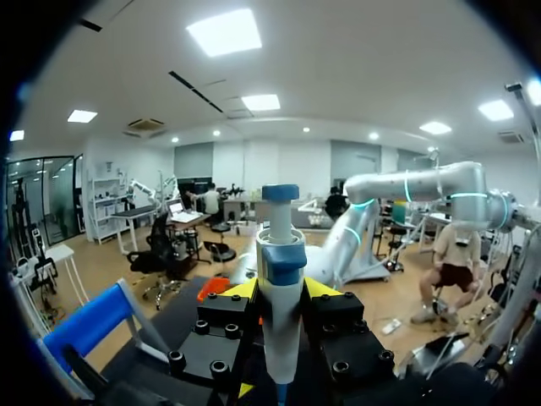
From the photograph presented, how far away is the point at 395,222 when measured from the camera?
7.169 feet

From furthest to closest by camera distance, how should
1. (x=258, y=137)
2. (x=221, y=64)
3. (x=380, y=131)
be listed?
(x=258, y=137) > (x=380, y=131) > (x=221, y=64)

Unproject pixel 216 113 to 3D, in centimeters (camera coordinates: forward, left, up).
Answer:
(315.7, 129.0, 202.4)

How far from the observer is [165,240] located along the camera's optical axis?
1596 mm

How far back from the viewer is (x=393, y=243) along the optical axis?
2.263 m

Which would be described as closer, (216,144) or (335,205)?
(335,205)

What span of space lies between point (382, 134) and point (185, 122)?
482.4 centimetres

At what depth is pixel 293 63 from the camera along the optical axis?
1.577 metres

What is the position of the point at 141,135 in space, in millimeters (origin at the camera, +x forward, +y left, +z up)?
(3393, 3644, 2010)

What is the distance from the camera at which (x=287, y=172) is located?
5.222m

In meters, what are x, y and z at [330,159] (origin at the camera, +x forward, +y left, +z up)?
(5.095, -1.527, 1.568)

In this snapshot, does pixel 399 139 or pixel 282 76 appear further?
pixel 399 139

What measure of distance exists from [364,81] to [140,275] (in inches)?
160.38

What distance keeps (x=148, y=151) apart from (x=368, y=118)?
608.7 centimetres

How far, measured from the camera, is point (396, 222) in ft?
7.256

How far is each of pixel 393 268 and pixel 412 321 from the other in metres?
1.154

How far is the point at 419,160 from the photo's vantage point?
4828 millimetres

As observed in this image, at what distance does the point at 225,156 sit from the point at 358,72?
15.134ft

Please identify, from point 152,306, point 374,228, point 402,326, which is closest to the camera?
point 402,326

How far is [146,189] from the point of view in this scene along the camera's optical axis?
7.167 feet

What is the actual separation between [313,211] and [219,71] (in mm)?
2388

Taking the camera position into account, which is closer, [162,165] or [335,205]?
[335,205]

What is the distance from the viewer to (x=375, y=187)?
1.684 feet
